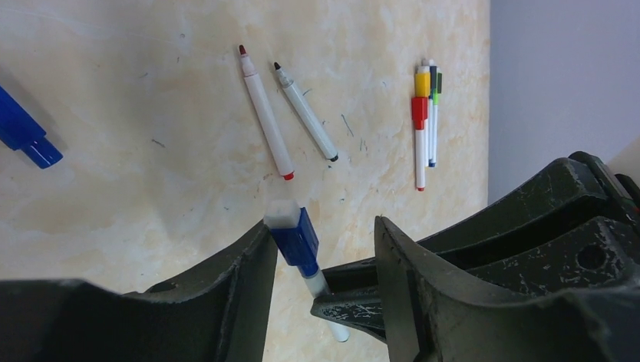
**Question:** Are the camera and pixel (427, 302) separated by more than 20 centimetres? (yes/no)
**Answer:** No

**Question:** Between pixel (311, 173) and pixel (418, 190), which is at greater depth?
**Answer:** pixel (418, 190)

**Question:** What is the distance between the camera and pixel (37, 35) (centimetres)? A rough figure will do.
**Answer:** 13

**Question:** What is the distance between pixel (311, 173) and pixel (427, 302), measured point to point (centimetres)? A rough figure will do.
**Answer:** 19

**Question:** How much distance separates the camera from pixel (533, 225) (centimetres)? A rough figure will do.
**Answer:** 12

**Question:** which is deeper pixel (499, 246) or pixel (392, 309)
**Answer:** pixel (499, 246)

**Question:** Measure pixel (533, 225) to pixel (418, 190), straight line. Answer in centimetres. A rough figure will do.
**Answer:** 27

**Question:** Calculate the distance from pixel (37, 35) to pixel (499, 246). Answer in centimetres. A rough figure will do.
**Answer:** 20

